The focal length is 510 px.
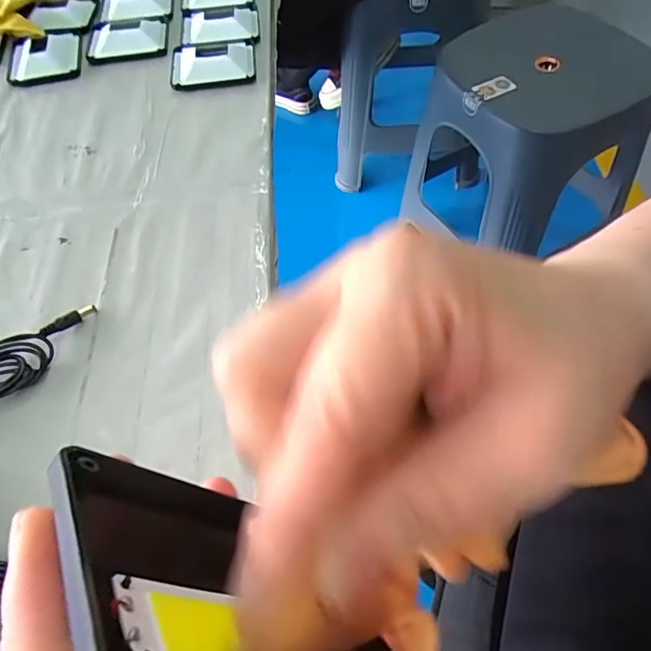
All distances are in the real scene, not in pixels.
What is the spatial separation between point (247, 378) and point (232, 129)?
0.387 m

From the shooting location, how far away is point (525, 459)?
107 mm

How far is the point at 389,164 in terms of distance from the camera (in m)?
1.435

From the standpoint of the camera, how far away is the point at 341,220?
149.2 centimetres

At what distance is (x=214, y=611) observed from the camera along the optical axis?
115 mm

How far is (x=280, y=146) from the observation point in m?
1.488

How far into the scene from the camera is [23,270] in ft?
1.238

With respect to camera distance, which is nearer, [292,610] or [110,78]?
[292,610]

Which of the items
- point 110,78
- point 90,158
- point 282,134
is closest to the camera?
point 90,158

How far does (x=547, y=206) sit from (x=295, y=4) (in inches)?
25.53

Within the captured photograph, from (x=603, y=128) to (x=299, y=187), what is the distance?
793 millimetres

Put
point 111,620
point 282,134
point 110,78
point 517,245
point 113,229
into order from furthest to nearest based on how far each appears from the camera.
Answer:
point 282,134 → point 517,245 → point 110,78 → point 113,229 → point 111,620

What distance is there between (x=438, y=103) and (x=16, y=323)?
845 millimetres

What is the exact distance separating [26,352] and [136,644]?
285mm

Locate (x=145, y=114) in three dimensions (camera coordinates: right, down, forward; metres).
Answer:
(-0.163, -0.191, 0.464)

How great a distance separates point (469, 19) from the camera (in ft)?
3.629

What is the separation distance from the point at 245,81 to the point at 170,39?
0.111 metres

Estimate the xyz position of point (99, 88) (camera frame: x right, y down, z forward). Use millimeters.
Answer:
(-216, -226, 490)

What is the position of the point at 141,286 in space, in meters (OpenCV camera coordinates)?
(-0.130, -0.027, 0.363)

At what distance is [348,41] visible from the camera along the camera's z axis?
111.0 cm

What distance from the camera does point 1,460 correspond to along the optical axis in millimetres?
300

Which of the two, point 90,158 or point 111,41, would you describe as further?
point 111,41

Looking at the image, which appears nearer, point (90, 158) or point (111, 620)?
point (111, 620)
